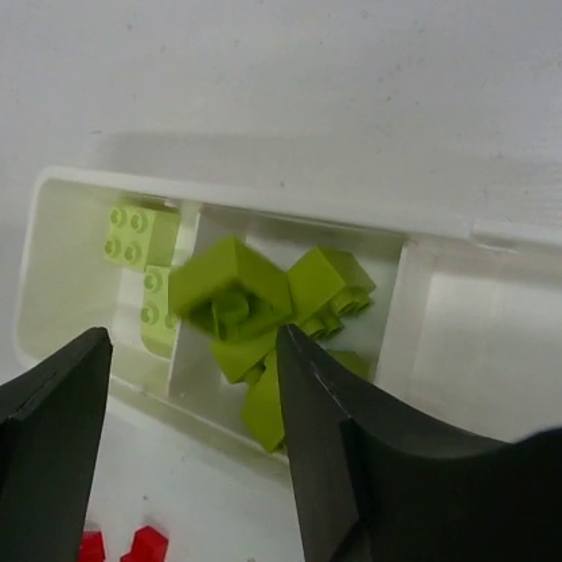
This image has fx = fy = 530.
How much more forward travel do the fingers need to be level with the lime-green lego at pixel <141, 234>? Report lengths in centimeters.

Approx. 10 cm

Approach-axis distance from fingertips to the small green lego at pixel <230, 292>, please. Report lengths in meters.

Approx. 0.04 m

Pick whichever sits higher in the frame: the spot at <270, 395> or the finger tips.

The finger tips

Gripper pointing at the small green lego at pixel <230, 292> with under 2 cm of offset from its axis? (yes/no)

No

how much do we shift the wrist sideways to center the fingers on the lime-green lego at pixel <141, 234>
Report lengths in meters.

0.03 m to the left

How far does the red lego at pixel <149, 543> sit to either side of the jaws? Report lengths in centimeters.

3 cm to the left

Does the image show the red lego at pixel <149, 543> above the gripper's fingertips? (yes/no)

No

